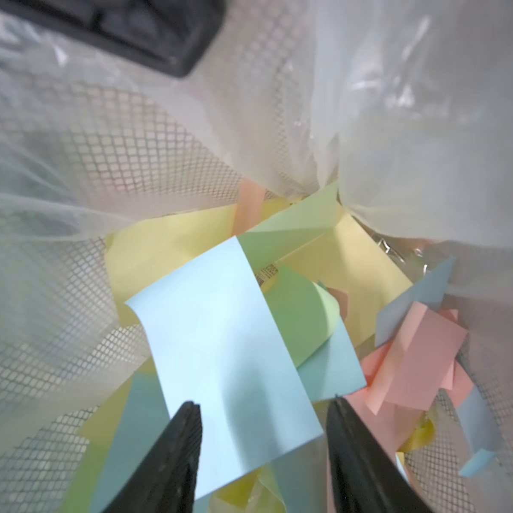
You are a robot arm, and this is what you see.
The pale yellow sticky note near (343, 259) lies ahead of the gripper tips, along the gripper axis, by 3.0 inches.
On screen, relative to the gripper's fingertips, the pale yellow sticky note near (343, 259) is higher.
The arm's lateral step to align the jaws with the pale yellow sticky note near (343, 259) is 1.7 inches right.
